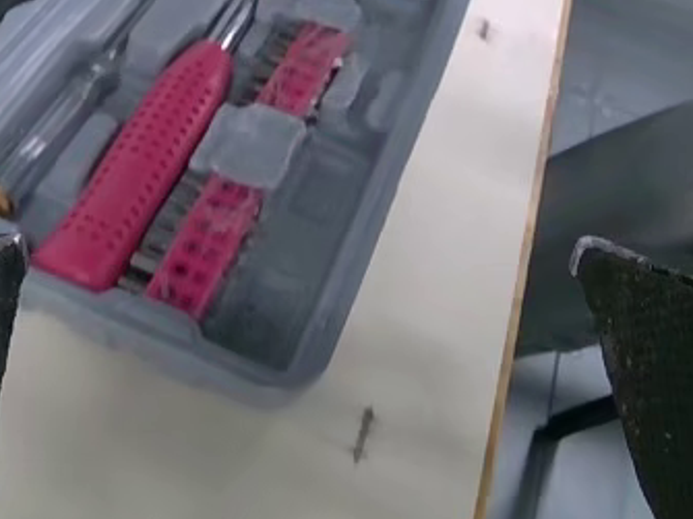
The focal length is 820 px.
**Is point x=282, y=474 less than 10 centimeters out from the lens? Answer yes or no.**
no

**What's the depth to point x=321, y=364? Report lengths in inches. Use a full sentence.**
The range from the camera to point x=321, y=364 is 8.0 inches.

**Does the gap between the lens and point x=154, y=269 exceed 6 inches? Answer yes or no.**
yes

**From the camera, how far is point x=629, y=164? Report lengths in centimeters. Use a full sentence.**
Point x=629, y=164 has a depth from the camera of 43.2 centimeters.

